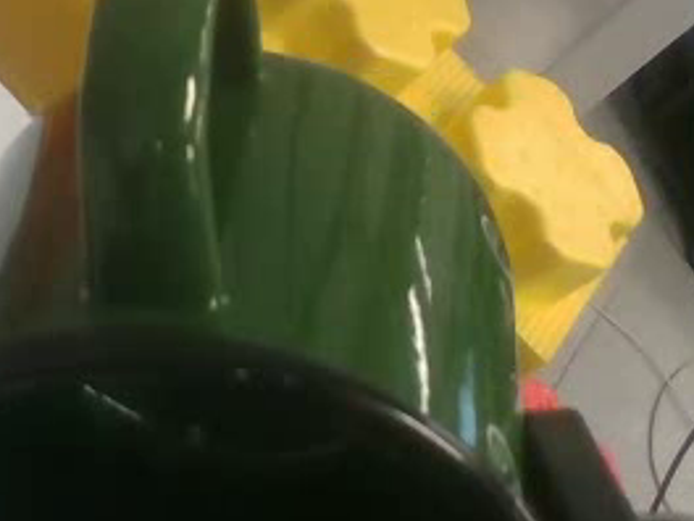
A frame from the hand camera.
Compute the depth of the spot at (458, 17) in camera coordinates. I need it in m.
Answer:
Approximately 0.89 m.
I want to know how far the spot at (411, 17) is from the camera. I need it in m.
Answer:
The spot at (411, 17) sits about 0.87 m away.
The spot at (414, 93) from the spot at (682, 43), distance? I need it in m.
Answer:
I'd say 1.00 m.
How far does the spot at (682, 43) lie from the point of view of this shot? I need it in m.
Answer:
1.83 m.
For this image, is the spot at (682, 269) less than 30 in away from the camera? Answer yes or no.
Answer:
No
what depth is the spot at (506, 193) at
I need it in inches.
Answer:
Somewhere near 34 in.
